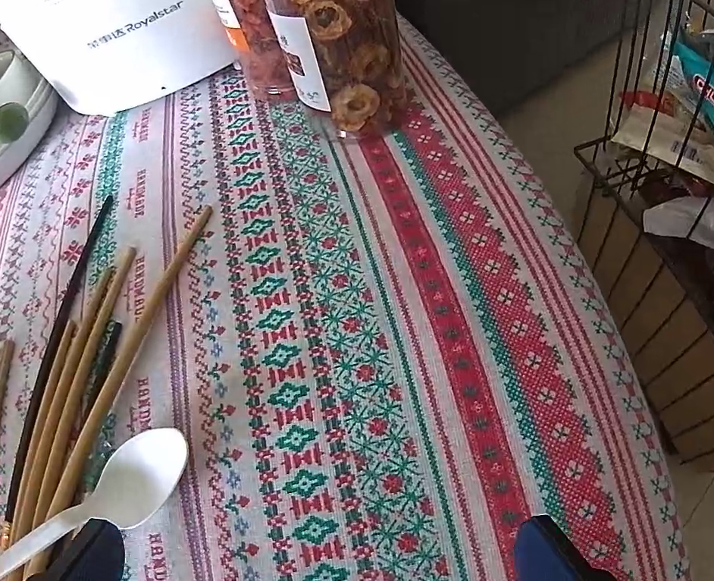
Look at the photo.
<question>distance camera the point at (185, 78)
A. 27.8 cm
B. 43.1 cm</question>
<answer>A</answer>
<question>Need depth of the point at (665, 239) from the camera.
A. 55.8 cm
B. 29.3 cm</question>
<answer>B</answer>
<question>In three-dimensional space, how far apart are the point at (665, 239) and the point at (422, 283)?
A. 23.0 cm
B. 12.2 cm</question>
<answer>A</answer>
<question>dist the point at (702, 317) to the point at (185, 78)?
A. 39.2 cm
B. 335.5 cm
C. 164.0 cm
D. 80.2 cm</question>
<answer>A</answer>
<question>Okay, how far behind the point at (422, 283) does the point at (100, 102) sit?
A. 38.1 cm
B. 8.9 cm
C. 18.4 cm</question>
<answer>B</answer>
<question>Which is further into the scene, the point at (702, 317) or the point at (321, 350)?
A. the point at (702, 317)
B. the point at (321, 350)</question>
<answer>A</answer>
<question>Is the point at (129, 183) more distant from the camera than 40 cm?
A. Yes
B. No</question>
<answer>B</answer>
